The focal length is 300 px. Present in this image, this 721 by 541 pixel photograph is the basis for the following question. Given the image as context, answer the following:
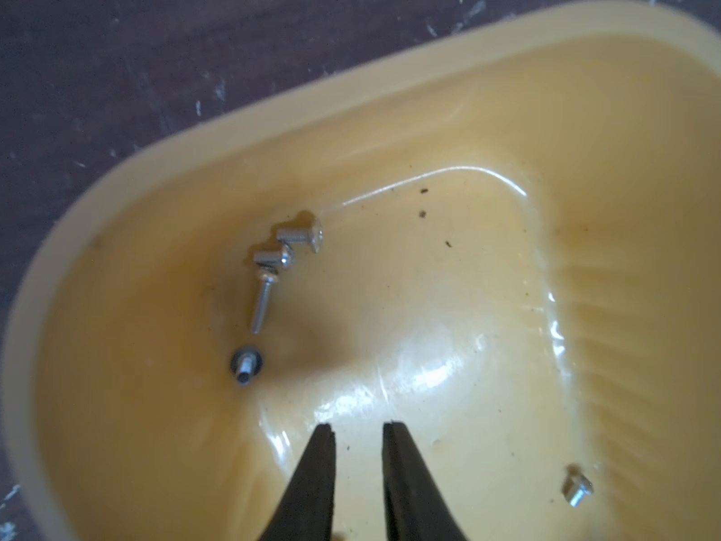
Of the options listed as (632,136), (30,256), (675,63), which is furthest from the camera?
(30,256)

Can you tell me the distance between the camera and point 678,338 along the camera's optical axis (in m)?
0.098

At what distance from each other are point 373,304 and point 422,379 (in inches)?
1.47

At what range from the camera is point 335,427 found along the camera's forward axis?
0.128 metres

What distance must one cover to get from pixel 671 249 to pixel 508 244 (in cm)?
4.8

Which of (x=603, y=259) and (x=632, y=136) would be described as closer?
(x=632, y=136)

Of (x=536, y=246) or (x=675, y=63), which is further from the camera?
(x=536, y=246)

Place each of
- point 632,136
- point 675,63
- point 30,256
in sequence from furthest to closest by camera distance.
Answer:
1. point 30,256
2. point 632,136
3. point 675,63

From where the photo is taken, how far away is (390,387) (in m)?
0.129

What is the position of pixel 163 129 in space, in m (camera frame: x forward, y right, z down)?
(0.105, -0.070, -0.047)

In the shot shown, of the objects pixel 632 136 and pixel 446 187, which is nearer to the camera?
pixel 632 136

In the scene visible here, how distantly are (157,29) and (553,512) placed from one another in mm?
253

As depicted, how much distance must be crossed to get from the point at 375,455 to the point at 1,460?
0.145m

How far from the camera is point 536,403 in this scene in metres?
0.140

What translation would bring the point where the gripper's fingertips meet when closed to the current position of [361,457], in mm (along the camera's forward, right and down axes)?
(36, 2, 26)

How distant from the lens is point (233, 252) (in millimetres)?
110

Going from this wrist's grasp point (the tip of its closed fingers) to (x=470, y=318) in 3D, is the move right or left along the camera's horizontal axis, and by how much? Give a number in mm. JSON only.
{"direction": "right", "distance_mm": 48}

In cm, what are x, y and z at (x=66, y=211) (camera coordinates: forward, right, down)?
(10.4, -10.4, -2.0)

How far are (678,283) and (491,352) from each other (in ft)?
0.206

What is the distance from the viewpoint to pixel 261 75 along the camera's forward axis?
4.22 inches

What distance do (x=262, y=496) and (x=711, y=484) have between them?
15.6 cm

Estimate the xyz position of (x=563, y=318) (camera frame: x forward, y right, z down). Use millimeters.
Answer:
(134, 88, 20)

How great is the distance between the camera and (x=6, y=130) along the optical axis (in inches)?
3.89

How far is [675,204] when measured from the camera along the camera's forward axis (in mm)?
85

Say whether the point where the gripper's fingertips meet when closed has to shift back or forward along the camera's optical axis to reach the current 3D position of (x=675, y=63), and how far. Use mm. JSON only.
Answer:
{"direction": "back", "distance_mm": 34}

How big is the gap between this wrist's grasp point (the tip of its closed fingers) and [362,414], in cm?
3.4

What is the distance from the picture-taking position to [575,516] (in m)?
0.153
